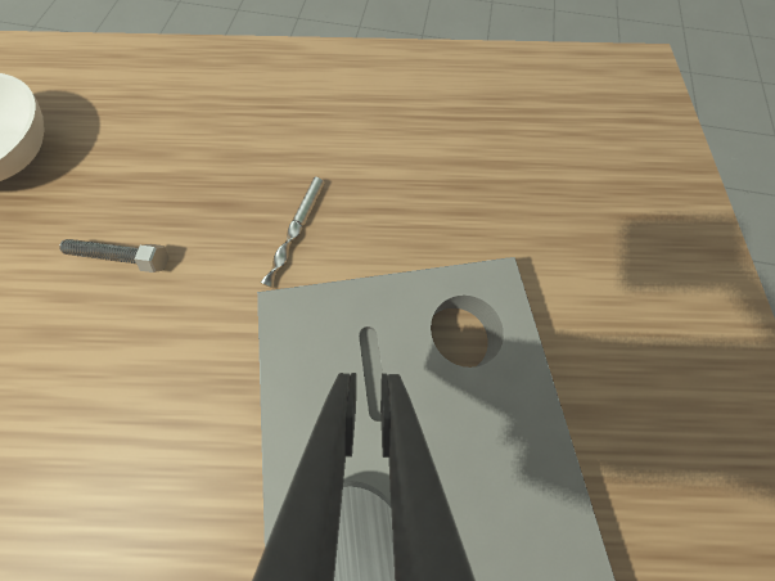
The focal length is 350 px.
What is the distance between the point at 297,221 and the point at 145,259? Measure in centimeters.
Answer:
8.9
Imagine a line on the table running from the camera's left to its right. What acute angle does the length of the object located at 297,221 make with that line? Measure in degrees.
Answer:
71
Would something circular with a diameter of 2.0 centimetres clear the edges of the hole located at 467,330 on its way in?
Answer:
yes
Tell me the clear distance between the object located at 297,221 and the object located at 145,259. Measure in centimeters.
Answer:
6.3
